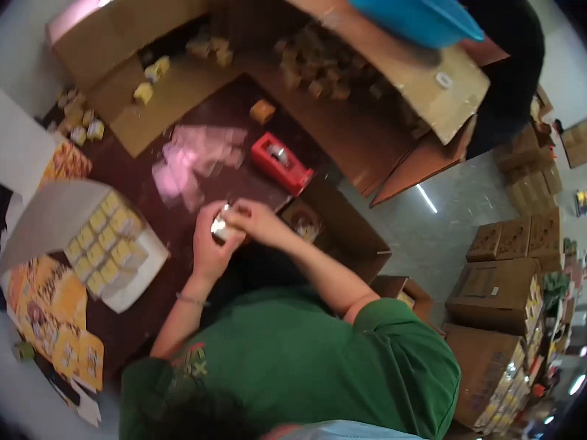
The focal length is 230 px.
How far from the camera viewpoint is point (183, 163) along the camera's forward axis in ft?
1.62

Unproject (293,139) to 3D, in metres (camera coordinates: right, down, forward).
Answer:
(0.000, -0.218, 0.587)

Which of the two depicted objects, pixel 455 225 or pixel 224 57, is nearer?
pixel 224 57

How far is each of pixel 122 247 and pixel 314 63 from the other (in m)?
0.72

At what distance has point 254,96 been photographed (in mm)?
555

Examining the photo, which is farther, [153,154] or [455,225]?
[455,225]

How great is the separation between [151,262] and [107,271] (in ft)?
0.36

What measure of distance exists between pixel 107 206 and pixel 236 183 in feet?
1.02

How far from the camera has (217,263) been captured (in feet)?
1.16

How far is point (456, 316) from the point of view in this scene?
41.30 inches

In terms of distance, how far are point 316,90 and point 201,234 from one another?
50.5cm

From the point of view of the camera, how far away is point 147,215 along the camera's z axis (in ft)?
1.48

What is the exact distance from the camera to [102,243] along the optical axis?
34.5cm

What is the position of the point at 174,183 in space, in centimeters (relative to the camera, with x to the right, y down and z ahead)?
(-28.5, -8.7, 48.3)

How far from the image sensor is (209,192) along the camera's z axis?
505 millimetres

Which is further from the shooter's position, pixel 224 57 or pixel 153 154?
pixel 224 57

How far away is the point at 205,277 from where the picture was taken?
0.35m

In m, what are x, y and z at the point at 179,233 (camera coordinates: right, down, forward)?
(-0.261, 0.032, 0.473)

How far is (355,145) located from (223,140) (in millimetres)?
354

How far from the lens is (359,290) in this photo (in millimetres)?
427

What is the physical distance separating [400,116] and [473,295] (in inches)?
47.24
